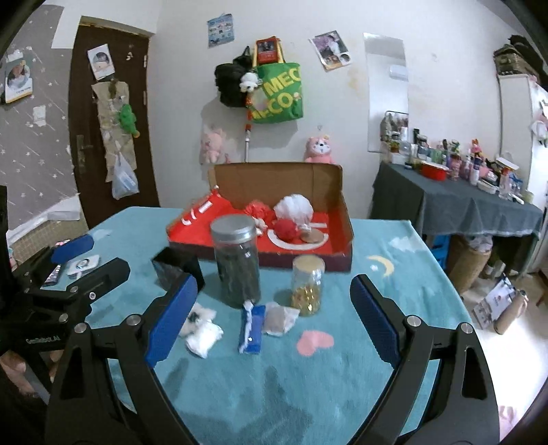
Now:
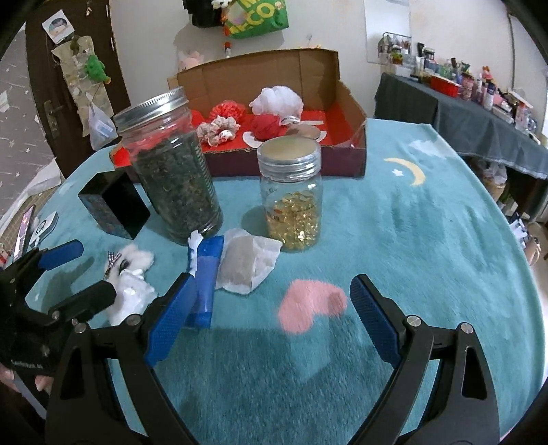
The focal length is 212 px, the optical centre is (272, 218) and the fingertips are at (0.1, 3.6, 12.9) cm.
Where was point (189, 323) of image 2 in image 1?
[247, 350]
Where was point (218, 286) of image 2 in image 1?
[263, 332]
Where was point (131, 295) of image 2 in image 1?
[208, 334]
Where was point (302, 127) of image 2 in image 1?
[312, 233]
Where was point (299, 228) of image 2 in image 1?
[309, 303]
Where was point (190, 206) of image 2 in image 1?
[247, 286]
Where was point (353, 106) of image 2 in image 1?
[347, 224]
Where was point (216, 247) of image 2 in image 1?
[261, 311]
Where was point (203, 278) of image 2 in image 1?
[255, 327]
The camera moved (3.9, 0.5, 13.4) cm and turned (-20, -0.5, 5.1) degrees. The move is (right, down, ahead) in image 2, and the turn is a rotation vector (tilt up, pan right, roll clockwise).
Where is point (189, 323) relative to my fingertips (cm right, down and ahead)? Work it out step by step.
Same point in image 1: (247, 350)
Lens distortion: too large to triangulate
Estimated depth ~ 12.0 cm
Right of the camera ~ -5.5 cm
Down from the camera ~ 6.9 cm
From the fingertips = (right, down, depth) - fingertips = (-5.5, 6.9, 12.0) - (0.1, 3.6, 12.9) = (-5.6, 3.3, -0.9) cm
Between the fingers? no
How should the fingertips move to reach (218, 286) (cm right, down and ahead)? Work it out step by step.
Same point in image 1: (263, 332)
Lens distortion: too large to triangulate
Estimated depth ~ 14.5 cm
Right of the camera ~ -4.0 cm
Down from the camera ~ 4.9 cm
From the fingertips = (right, down, depth) - fingertips = (-4.0, 4.9, 14.5) - (0.1, 3.6, 12.9) = (-4.1, 1.3, 1.6) cm
Between the fingers? maybe
